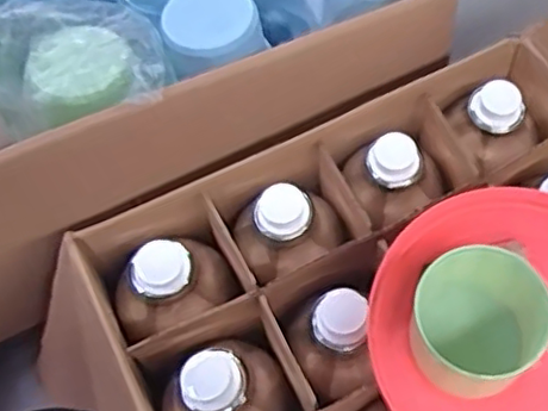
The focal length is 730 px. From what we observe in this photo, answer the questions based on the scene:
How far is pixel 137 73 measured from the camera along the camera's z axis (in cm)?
63.8

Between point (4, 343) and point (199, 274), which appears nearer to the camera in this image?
point (199, 274)

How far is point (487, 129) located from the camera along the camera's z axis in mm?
674

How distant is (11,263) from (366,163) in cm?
32.9

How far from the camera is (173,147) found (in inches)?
26.55

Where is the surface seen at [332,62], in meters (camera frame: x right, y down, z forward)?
(0.057, -0.137, 0.692)

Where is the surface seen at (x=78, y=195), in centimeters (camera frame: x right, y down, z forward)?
(-16.9, -0.9, 66.9)

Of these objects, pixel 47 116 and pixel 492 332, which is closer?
pixel 492 332

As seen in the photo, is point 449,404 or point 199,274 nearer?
point 449,404

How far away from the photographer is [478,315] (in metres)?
0.555

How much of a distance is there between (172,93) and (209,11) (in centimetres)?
11.6

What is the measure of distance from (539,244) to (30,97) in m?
0.457

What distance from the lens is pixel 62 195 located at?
66.2cm

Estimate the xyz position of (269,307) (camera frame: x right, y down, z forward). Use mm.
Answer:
(-2, 84, 612)

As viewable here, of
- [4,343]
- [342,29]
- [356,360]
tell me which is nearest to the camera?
[356,360]

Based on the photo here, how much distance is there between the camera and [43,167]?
2.090ft

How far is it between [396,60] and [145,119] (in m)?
0.252

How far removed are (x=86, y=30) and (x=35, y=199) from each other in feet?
0.563

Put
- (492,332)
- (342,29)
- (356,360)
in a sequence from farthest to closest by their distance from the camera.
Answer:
(342,29) → (356,360) → (492,332)

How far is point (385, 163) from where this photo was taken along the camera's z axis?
0.645 meters

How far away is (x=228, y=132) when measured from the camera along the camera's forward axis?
2.256 ft

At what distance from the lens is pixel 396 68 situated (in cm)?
72.5

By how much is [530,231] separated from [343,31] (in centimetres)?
25.3
